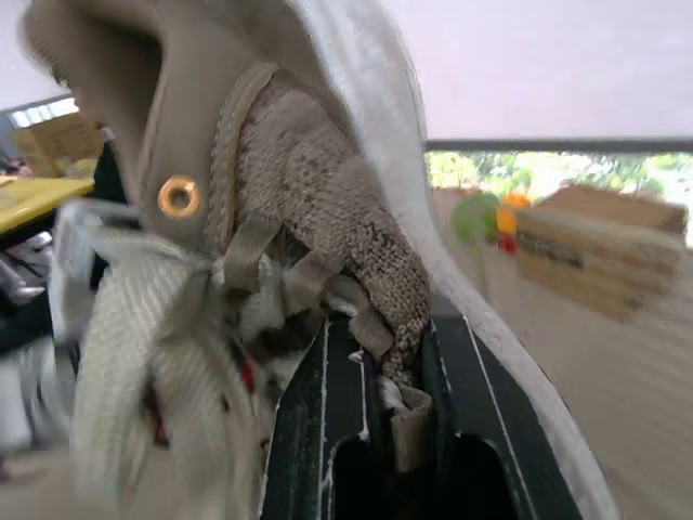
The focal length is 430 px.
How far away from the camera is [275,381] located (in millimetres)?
91

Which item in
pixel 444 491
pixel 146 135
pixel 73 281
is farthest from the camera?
pixel 73 281

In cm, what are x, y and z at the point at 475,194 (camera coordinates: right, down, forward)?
(17.1, -9.0, 55.9)

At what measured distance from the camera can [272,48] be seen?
0.313ft

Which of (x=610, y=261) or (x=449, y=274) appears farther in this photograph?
(x=610, y=261)

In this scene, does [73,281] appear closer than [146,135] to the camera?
No

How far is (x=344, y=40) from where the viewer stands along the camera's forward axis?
10.9 cm

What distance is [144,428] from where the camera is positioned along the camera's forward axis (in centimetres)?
8.1

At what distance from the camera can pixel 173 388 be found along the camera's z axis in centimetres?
7.9

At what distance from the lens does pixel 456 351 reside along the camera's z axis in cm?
7.1

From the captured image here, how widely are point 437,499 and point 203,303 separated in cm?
5.5

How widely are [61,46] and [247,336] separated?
79 millimetres

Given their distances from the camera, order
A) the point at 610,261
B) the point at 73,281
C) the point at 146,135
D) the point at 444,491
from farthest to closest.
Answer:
the point at 610,261 > the point at 73,281 > the point at 146,135 > the point at 444,491

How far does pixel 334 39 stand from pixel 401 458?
0.098m

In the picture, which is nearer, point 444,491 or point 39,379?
point 444,491

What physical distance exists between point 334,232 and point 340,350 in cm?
2.1

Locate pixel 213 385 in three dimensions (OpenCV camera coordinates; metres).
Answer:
(-0.026, 0.024, 0.083)

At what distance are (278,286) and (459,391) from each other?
39mm

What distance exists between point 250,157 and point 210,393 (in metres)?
0.047

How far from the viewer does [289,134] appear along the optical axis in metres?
0.084

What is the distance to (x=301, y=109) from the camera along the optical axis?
85mm

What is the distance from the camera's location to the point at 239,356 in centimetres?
8.8

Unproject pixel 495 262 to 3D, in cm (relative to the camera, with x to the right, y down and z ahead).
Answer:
(18.7, 0.0, 53.3)
